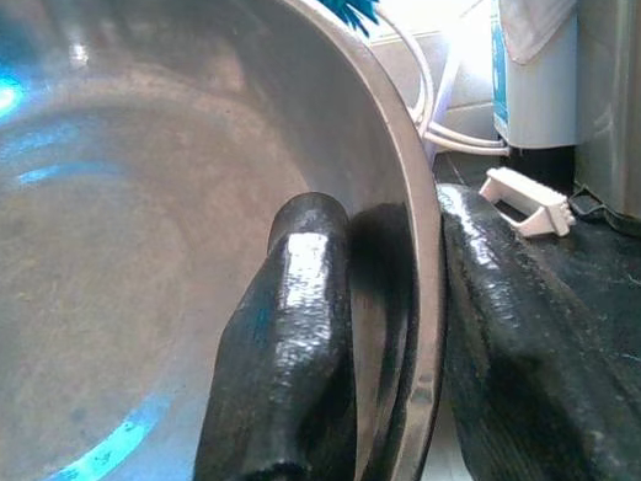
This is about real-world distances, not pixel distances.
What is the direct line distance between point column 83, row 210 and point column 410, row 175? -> approx. 4.1 inches
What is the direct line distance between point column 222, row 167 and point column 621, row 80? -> approx. 9.8 inches
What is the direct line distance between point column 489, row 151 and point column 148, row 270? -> approx. 13.7 inches
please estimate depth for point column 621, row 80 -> approx. 10.6 inches
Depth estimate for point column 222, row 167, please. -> approx. 5.4 inches
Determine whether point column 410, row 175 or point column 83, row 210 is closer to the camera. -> point column 410, row 175
